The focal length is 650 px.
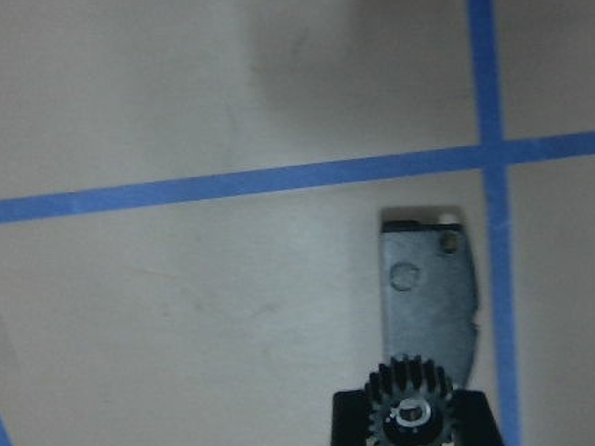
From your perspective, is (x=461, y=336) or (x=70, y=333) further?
(x=70, y=333)

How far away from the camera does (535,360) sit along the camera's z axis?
0.964ft

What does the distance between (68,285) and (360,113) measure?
0.14 metres

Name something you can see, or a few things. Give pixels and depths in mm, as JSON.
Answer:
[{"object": "desk", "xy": [188, 71], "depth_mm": 247}, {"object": "bearing gear", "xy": [411, 409], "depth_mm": 157}]

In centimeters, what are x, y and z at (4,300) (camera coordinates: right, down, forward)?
(-12.5, 3.3, 29.3)

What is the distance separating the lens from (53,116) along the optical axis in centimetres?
25.7

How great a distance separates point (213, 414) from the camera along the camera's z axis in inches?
12.37

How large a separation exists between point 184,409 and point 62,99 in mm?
151

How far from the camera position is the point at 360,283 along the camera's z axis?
281 mm

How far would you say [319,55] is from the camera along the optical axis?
0.792 feet

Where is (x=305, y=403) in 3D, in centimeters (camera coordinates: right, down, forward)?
(0.4, 8.5, 30.9)

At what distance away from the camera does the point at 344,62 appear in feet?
0.79

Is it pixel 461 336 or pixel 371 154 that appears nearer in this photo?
pixel 371 154

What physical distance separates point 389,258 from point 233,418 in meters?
0.12

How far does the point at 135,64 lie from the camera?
24.7 centimetres

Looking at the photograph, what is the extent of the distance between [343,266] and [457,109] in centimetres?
8.3

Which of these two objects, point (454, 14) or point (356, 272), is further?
point (356, 272)

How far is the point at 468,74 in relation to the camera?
24.1 cm
